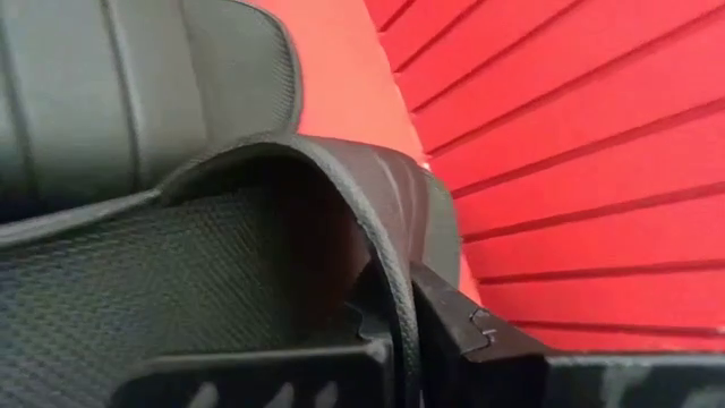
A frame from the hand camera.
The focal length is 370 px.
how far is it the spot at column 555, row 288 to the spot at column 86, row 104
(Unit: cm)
Around 24.0 centimetres.

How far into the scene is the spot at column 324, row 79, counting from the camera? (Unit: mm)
Depth: 239 millimetres.

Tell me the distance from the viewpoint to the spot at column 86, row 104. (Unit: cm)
Roughly 12.0 centimetres.

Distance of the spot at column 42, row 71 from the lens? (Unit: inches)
Its depth is about 4.5 inches.

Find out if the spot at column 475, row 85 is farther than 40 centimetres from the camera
no

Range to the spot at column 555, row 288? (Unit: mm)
It's roughly 215 millimetres from the lens.

